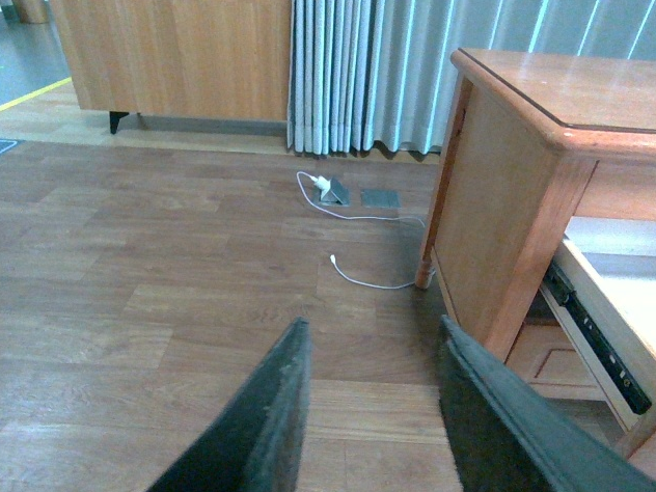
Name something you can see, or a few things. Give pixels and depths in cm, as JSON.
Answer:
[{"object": "drawer", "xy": [607, 298], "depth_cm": 37.3}, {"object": "wooden floor", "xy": [149, 269], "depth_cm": 98.6}]

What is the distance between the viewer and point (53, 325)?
82.8cm

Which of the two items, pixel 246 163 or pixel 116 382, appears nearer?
pixel 116 382

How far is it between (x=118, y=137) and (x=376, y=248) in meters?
1.19

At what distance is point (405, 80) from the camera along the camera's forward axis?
4.838 feet

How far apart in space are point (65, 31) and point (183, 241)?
100.9 centimetres

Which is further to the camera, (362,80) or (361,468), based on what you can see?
(362,80)

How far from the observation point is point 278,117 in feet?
5.23

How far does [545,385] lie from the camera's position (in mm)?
579

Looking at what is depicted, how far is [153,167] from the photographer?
1.43 metres

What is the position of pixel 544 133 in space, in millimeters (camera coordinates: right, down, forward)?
(197, -103, 377)

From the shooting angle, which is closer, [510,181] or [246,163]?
[510,181]

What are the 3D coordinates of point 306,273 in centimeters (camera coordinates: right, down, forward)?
(-5.1, 6.7, 100.2)

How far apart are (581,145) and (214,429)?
399mm

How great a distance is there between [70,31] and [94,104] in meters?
0.26

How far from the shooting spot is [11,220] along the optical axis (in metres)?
1.12

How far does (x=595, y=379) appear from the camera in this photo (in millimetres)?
380

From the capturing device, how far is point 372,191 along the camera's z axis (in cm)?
138.7
